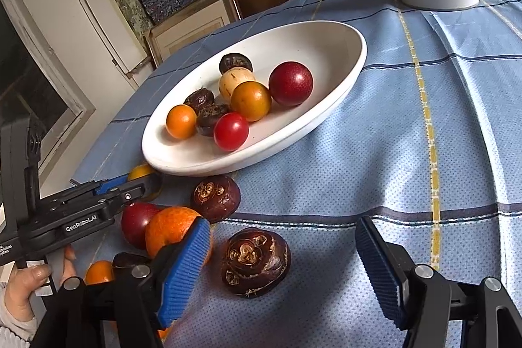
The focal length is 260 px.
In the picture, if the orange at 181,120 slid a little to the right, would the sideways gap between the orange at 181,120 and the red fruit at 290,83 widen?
no
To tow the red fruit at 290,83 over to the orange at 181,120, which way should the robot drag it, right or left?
left
